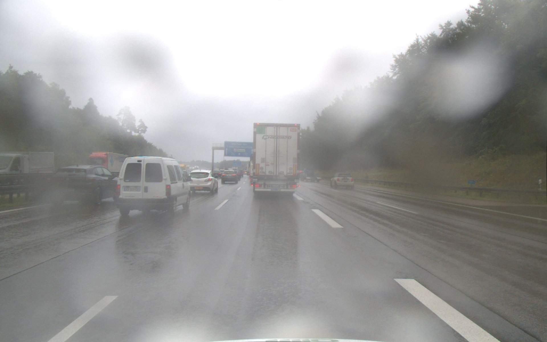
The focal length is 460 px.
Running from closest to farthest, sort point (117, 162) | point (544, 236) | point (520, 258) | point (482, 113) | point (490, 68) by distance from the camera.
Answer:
1. point (520, 258)
2. point (544, 236)
3. point (117, 162)
4. point (490, 68)
5. point (482, 113)

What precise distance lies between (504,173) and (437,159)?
2408 cm

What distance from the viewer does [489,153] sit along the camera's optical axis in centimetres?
3669

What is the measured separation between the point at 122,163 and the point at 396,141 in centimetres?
6616

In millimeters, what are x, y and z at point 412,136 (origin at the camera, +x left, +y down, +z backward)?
(-20003, -4459, -68604)

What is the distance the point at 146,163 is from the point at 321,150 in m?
12.8

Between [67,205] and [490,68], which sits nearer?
[67,205]

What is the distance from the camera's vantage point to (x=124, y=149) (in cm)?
1446

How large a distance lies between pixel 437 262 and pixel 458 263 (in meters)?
0.34

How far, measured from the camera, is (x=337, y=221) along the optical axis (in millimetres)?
14065

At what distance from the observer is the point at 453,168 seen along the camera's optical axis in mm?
41549

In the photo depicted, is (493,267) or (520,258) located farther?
(520,258)

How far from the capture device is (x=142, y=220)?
14.3 metres

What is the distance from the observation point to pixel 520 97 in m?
36.3

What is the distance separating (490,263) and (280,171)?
1799cm

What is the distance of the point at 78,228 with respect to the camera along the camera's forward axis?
17.8 meters

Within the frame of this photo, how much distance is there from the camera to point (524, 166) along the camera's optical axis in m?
30.6

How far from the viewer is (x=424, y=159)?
193ft

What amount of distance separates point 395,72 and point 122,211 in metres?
61.4

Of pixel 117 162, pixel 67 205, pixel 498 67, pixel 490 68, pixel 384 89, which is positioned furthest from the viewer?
pixel 384 89

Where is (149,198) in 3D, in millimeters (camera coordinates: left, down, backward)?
(4020, 897, -14345)

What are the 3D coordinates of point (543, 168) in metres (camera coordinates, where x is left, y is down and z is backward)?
(-16.67, -0.01, -28.91)
